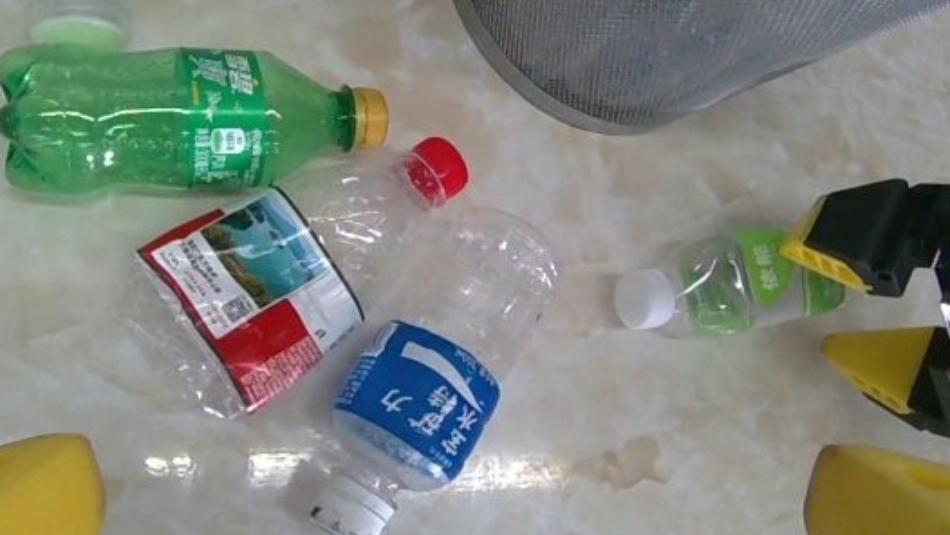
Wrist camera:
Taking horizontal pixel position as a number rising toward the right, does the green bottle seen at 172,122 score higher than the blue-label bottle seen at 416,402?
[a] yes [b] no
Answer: b
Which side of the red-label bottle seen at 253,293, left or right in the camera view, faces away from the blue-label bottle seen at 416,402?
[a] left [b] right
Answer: a
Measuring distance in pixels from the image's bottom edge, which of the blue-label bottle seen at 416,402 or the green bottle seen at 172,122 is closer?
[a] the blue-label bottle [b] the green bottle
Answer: a
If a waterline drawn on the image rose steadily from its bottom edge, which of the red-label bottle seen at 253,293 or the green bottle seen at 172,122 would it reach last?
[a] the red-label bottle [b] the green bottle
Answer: b
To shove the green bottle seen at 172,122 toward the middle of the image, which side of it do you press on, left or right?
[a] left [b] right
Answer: a
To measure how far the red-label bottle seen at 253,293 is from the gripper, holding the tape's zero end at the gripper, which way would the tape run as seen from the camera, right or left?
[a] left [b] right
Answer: a
